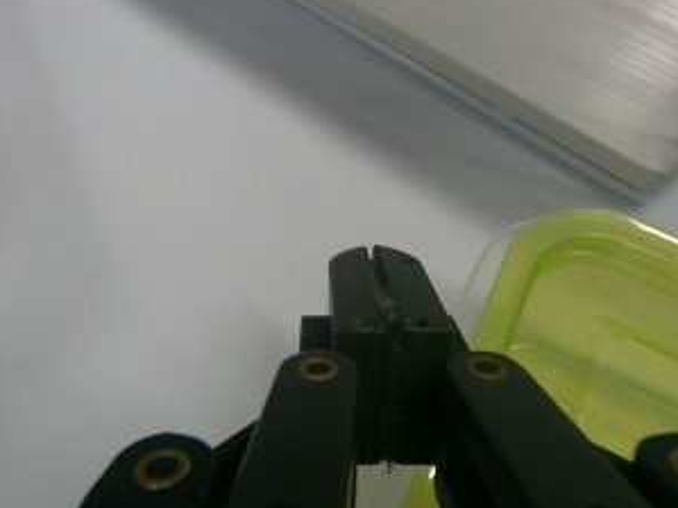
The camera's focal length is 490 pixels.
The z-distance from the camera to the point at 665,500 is 5.3 centimeters.
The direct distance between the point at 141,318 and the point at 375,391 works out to 9.7 centimeters.
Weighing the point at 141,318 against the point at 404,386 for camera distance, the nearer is the point at 404,386.
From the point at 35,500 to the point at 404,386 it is 11.3 centimeters.
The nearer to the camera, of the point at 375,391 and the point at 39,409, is the point at 375,391.
